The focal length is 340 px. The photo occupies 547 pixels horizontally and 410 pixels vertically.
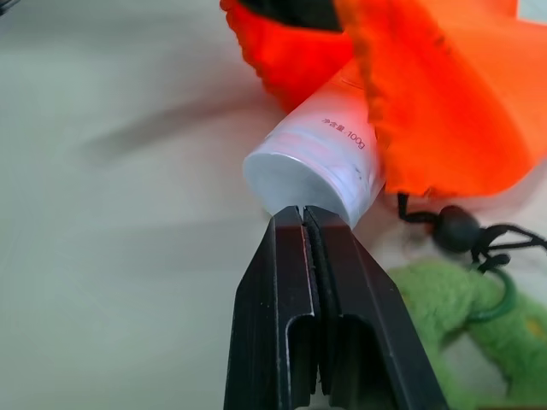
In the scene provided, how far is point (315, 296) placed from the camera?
0.061 m

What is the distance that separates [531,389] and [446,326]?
30mm

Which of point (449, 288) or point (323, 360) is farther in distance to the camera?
point (449, 288)

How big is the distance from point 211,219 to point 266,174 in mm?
31

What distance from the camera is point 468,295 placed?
0.107 metres

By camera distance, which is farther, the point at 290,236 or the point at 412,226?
the point at 412,226

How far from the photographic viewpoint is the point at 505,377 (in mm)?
107

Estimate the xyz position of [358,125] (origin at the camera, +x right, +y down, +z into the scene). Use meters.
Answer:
(0.030, -0.026, 0.113)

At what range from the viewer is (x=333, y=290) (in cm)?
6.1

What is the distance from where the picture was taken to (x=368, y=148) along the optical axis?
11.2cm

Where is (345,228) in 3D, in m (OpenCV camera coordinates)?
(0.019, 0.006, 0.086)

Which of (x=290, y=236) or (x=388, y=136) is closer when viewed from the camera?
(x=290, y=236)

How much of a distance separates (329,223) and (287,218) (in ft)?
0.044

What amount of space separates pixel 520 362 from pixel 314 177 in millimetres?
86

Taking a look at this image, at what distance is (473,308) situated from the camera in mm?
110

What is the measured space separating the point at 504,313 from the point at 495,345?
0.011m

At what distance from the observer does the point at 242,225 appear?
12.7cm

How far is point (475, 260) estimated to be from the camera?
0.126 m

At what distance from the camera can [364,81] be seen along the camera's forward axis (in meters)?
0.110

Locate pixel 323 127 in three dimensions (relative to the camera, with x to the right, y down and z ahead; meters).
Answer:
(0.017, -0.025, 0.109)
